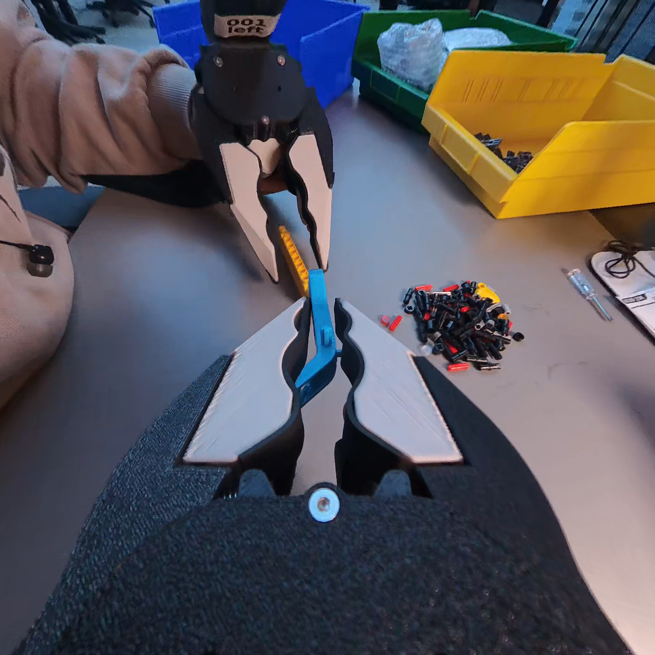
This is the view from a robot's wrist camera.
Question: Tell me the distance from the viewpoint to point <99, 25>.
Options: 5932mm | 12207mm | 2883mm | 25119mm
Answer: 2883mm

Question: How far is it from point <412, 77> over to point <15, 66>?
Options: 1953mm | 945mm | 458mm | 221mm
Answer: 458mm

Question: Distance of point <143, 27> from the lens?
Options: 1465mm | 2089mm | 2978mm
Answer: 2978mm

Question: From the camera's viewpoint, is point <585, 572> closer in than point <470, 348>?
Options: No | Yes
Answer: Yes

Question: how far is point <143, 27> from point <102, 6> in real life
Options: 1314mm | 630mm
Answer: 630mm

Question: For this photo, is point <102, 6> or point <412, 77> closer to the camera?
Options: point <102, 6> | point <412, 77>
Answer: point <412, 77>

